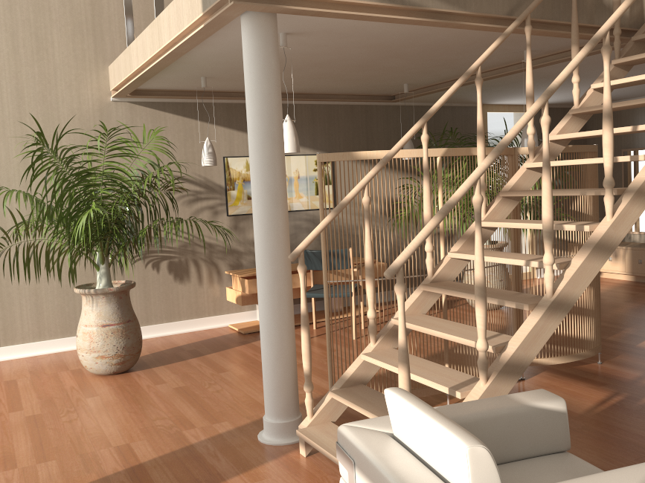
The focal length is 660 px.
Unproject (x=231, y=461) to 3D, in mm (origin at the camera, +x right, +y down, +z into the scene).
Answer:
(-485, 1181, 3548)

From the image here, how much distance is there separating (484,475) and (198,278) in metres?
5.44

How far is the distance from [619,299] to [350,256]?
3322 mm

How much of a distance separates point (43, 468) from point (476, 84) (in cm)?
330

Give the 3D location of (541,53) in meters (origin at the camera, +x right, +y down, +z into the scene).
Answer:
(1.88, -1.61, 5.61)

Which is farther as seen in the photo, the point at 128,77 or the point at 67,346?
the point at 67,346

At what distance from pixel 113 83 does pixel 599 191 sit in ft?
15.2

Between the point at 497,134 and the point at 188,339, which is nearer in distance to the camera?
the point at 188,339

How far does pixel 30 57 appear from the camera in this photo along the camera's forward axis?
6.11 meters

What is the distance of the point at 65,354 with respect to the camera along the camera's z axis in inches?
244

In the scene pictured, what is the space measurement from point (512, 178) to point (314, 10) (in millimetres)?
1642

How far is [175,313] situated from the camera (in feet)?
22.5

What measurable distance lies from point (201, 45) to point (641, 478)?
3.91 m

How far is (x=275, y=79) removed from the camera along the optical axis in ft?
12.0

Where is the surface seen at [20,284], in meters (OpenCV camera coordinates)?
(-2.80, 0.40, 6.17)

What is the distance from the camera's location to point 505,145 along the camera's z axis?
2.88 meters

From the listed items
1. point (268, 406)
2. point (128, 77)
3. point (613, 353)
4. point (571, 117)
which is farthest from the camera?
point (128, 77)

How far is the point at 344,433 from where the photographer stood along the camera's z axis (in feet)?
7.75

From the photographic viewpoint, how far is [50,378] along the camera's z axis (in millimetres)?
5409

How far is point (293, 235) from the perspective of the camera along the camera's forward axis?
743 cm

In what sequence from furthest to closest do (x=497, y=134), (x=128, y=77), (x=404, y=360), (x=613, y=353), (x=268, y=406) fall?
(x=497, y=134)
(x=128, y=77)
(x=613, y=353)
(x=268, y=406)
(x=404, y=360)

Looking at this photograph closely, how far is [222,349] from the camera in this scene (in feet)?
19.9

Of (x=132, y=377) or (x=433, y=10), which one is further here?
(x=132, y=377)
